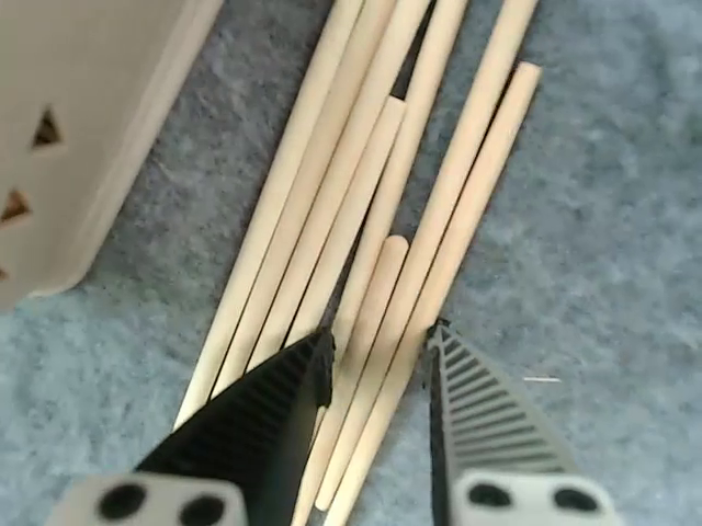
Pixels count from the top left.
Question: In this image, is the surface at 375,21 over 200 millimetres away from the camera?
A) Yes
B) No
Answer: B) No

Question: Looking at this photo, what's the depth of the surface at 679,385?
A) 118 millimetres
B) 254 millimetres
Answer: A) 118 millimetres

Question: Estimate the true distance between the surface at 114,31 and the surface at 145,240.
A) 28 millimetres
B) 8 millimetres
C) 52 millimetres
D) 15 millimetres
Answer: C) 52 millimetres

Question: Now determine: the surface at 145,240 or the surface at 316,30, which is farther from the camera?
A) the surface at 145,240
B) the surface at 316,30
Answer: A) the surface at 145,240

